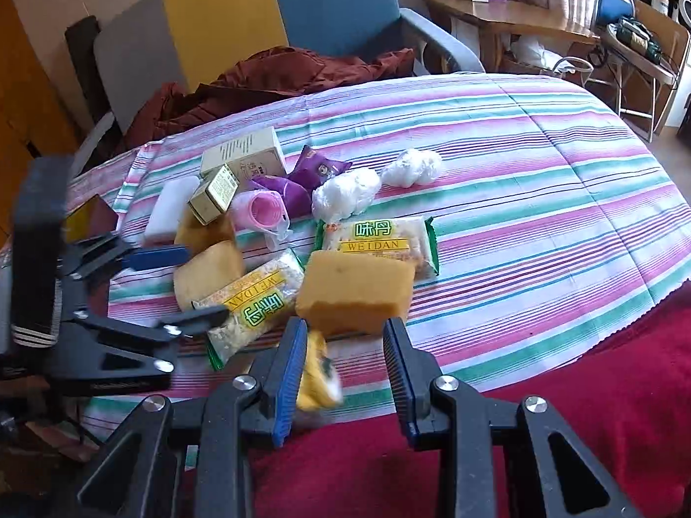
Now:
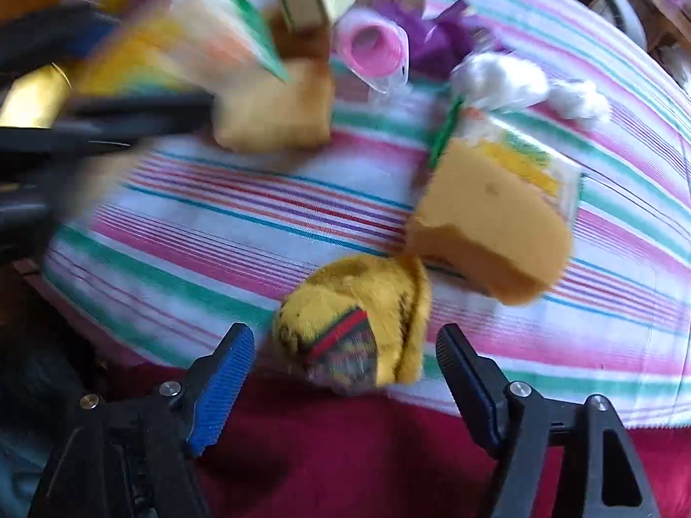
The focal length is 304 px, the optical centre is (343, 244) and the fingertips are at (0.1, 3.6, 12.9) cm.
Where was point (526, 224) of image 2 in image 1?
[367, 278]
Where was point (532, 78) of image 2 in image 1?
[365, 178]
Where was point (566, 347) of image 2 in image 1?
[479, 337]
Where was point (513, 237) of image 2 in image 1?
[359, 290]
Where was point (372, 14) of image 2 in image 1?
[252, 188]
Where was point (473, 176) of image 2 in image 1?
[326, 269]
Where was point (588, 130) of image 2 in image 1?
[432, 181]
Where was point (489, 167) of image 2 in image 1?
[338, 258]
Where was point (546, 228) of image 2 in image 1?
[383, 273]
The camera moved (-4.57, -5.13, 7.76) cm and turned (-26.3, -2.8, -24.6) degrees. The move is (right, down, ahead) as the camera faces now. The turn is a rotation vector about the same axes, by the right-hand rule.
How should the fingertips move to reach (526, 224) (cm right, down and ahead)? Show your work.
In image 1: (367, 278)
Lens distortion: too large to triangulate
Estimated depth: about 11.6 cm
Right of the camera: about 8.0 cm
Down from the camera: about -0.9 cm
From the fingertips = (right, down, depth) - fingertips = (8.0, -0.9, 11.6) - (0.1, 3.6, 12.9) = (7.9, -4.5, -1.3) cm
Would closing now pinch that exact spot? no
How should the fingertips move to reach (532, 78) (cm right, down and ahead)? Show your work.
In image 1: (365, 178)
Lens distortion: too large to triangulate
Estimated depth: about 15.2 cm
Right of the camera: about 12.7 cm
Down from the camera: about -11.1 cm
From the fingertips = (right, down, depth) - fingertips = (12.7, -11.1, 15.2) - (0.1, 3.6, 12.9) = (12.6, -14.7, 2.3) cm
Would closing now pinch that exact spot? no
